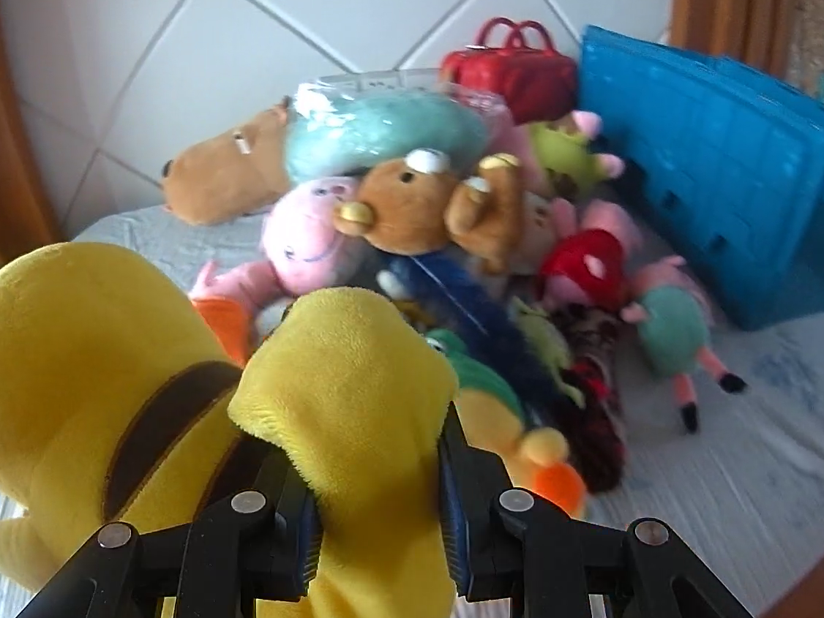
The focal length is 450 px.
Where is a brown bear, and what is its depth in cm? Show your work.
Location: (428, 208)
Edges: (361, 184), (521, 219)
Size in pixels = sqrt((521 - 361)^2 + (219 - 184)^2) = 164 px
Physical size: about 16.7 cm
Distance = focal length * physical size / size in pixels = 450 * 16.7 / 164 = 45.8 cm
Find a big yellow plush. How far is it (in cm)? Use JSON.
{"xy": [99, 368], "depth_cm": 13.2}
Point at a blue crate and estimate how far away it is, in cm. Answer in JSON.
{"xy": [750, 178], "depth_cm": 38.6}
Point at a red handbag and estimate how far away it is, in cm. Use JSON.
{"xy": [508, 67], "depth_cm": 67.3}
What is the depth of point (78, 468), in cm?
11.1
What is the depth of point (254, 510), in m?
0.08
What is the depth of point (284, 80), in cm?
79.9
